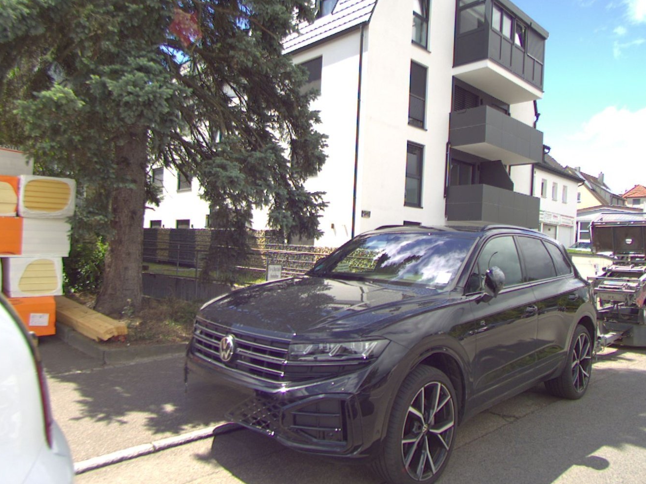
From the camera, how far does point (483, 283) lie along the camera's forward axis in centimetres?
378

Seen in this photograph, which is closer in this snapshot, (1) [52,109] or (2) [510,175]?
(1) [52,109]

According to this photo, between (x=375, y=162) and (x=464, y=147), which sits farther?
(x=464, y=147)

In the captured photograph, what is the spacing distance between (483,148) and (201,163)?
16.5 meters

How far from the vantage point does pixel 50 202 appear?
5878mm

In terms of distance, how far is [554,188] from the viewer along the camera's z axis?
38.3 metres

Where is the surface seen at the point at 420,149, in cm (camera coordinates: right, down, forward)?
(360, -332, 1828)

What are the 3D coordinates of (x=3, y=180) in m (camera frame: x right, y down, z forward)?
(-3.88, -0.72, 5.68)

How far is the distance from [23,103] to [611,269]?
8.78m

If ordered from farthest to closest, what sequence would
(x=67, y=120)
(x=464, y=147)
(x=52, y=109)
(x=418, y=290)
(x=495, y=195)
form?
(x=464, y=147), (x=495, y=195), (x=67, y=120), (x=52, y=109), (x=418, y=290)

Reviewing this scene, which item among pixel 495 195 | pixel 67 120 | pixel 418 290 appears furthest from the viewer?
pixel 495 195

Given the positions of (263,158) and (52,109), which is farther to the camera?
(263,158)

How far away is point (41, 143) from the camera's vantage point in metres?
5.20

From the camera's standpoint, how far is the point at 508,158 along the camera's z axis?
22.1 m

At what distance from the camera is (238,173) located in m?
5.93

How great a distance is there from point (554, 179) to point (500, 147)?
21328mm

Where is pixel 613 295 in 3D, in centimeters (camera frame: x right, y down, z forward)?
(451, 81, 780)

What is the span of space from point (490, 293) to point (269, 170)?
3761mm

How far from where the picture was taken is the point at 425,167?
18.2m

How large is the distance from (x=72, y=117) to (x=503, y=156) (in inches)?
785

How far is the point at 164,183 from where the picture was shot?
8241 mm

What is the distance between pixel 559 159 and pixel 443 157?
95.7 feet

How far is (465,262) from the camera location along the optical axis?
377 cm
